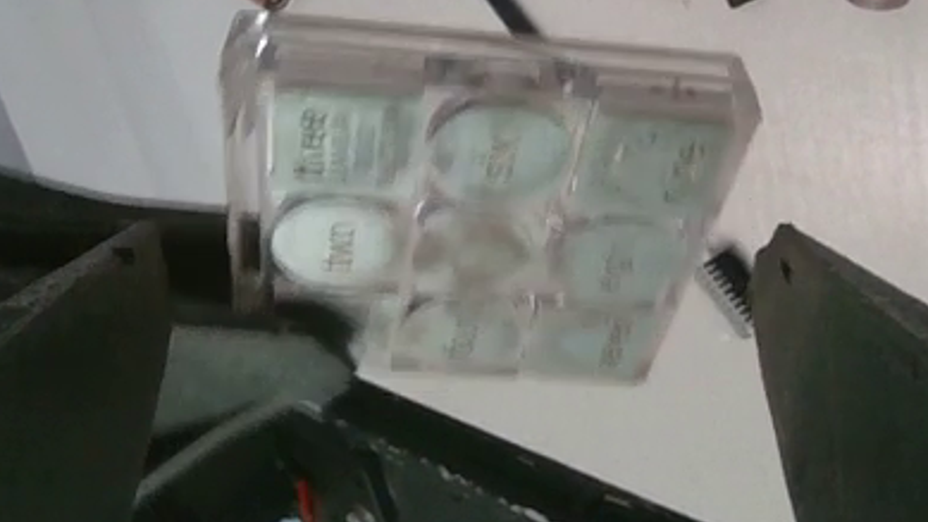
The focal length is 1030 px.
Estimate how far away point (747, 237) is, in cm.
27.3
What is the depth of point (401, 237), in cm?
15.1
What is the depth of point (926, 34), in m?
0.215
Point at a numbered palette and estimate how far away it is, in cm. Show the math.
Position in the image: (483, 177)
Endpoints: (230, 181), (708, 225)
Apparent size = √((708 - 230)² + (225 - 181)²) = 480 px
Physical size ≈ 7.0 cm
Distance from the camera = focal length × physical size / apparent size = 1030 × 7.0 / 480 = 15.0 cm
